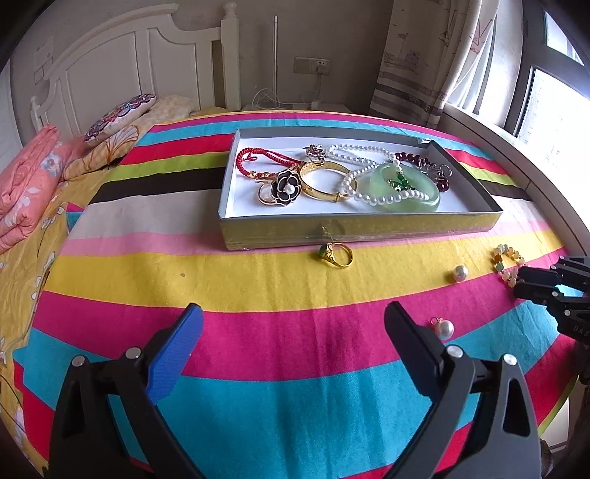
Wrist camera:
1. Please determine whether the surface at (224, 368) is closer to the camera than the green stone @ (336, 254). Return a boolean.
true
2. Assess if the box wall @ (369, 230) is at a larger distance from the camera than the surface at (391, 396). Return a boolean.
true
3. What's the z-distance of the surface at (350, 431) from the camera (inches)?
In camera coordinates, the surface at (350, 431) has a depth of 3.4 in.
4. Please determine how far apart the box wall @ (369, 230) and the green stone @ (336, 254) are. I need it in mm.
The real-world distance between the box wall @ (369, 230) and the green stone @ (336, 254) is approximately 31 mm.
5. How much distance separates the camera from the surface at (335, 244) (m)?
Relative to the camera, the surface at (335, 244) sits at a depth of 0.171 m.
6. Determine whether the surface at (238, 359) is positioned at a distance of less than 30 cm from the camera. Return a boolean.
true
